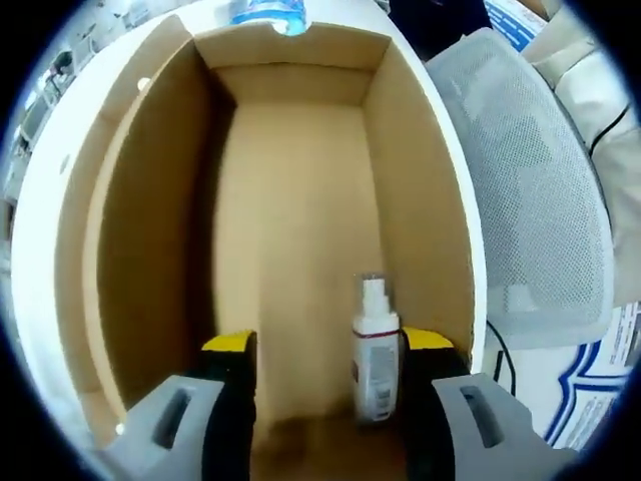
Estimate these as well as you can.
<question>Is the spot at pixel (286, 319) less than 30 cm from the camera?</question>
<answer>yes</answer>
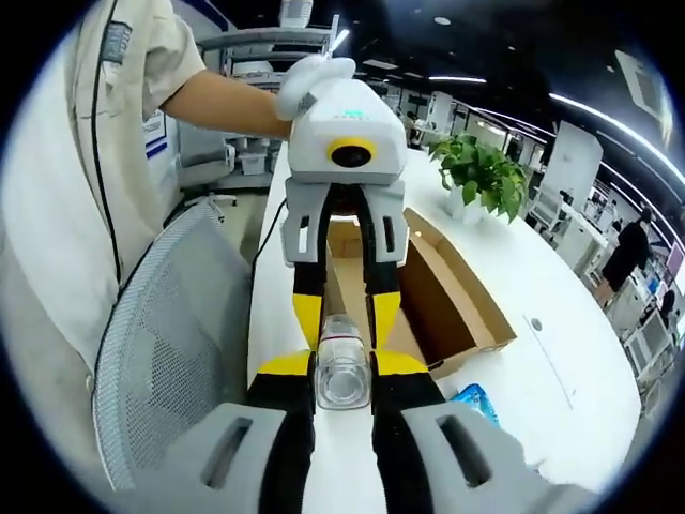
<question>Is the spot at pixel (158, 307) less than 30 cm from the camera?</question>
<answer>yes</answer>
